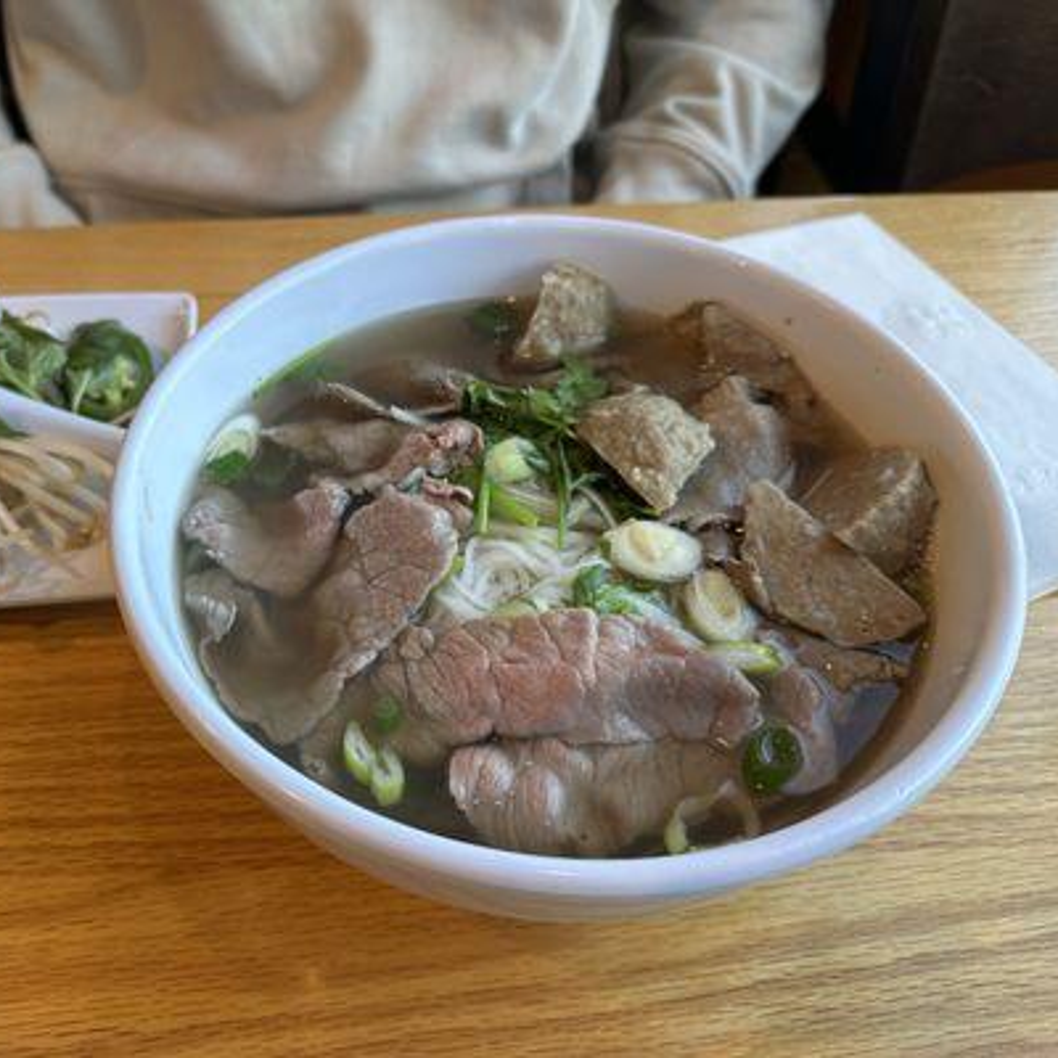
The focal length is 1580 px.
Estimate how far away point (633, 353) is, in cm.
45.9
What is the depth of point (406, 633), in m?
0.389
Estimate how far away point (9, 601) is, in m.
0.448
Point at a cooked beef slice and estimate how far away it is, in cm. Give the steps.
Position in the image: (559, 683)
Edge pixels: (374, 681), (755, 691)
Span in pixels = √((755 - 374)² + (691 - 681)²) = 381 px
Real span ≈ 9.0 cm
Depth = focal length × real span / span in pixels = 1580 × 9.0 / 381 = 37.3 cm
